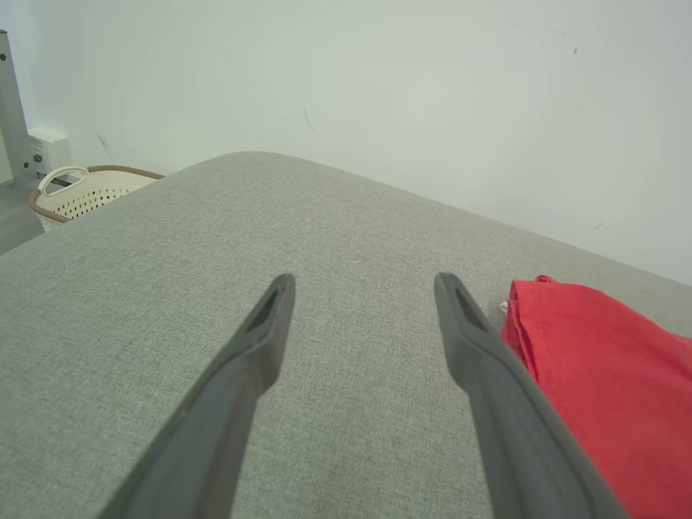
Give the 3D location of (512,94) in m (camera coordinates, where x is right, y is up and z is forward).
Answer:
(0.263, 0.262, 0.534)

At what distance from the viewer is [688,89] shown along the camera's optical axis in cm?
47.4

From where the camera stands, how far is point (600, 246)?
608mm

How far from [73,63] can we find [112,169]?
216 millimetres

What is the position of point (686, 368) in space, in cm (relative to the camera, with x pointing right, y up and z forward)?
(22.7, -7.4, 21.9)

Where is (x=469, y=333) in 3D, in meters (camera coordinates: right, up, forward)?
(0.028, -0.017, 0.079)

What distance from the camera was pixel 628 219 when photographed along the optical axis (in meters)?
0.576

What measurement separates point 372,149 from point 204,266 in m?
0.444

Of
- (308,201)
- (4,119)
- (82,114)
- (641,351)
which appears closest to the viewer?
(641,351)

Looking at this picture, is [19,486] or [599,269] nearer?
[19,486]

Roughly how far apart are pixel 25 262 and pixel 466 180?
1.928 ft

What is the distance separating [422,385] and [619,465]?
4.14 inches

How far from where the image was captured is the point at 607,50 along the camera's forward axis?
0.479m

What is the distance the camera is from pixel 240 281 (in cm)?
25.0

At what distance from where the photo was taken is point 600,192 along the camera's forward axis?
569 mm

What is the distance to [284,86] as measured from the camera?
1.995 ft

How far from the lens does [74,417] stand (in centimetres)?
16.8

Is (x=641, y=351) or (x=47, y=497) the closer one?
(x=47, y=497)

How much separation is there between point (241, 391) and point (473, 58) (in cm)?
60.6

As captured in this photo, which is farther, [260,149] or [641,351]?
[260,149]

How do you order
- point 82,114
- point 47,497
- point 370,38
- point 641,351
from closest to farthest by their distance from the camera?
point 47,497 < point 641,351 < point 370,38 < point 82,114

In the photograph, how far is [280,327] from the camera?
90 mm

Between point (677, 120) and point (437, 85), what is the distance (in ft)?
1.222
